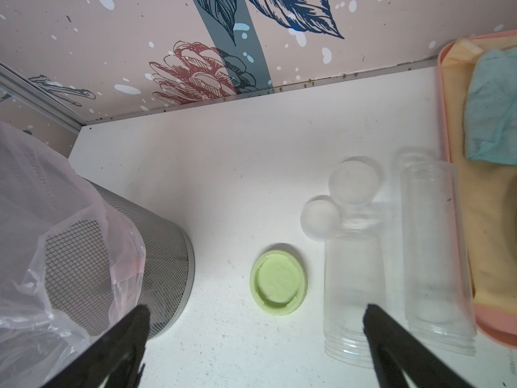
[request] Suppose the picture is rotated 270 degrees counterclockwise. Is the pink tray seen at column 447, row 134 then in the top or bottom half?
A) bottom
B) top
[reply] A
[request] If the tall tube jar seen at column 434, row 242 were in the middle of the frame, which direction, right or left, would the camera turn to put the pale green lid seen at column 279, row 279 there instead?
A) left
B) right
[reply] A
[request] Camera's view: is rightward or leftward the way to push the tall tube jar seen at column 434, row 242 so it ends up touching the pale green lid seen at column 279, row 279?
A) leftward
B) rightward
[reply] A
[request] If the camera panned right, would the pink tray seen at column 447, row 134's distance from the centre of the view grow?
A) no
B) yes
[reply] A
